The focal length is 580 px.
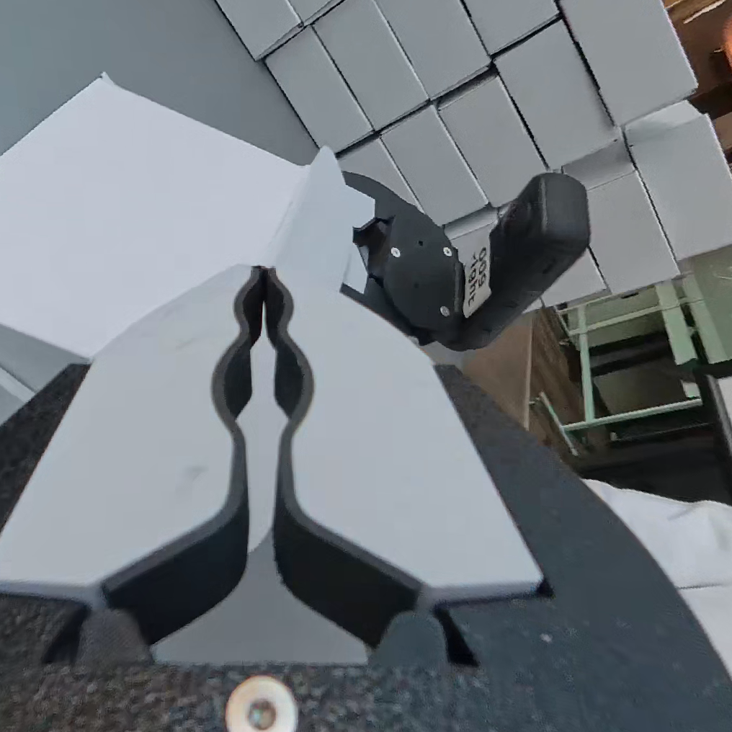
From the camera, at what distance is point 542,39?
1.464 ft

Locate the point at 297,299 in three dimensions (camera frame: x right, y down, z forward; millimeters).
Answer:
(-14, -13, 110)

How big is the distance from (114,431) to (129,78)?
0.345m

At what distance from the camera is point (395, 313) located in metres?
0.309

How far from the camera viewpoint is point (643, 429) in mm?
3691

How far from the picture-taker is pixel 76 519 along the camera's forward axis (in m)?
0.066

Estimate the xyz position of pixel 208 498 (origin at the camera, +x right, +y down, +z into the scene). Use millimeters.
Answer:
(-20, 16, 71)

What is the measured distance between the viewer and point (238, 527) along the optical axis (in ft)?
0.239

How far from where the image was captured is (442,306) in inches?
12.91

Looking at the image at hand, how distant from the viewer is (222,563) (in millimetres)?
72

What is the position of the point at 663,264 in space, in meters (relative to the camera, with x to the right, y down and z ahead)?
(0.242, -0.091, 0.539)

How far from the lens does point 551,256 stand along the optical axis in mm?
277

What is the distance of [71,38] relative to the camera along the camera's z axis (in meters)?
0.303
